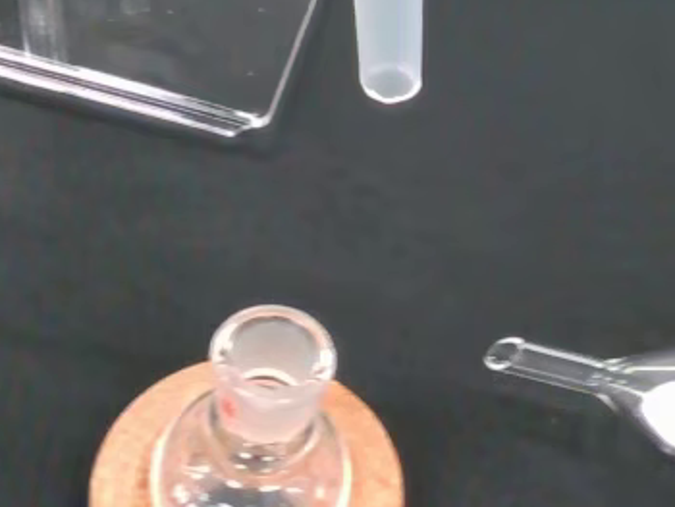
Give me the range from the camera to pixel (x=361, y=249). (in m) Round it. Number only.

0.40

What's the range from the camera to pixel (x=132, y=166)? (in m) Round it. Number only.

0.41

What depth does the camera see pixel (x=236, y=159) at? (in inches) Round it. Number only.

16

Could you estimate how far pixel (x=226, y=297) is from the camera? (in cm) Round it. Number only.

38

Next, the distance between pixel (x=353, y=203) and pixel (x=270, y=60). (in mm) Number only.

72

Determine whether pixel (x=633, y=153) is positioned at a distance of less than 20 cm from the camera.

nope

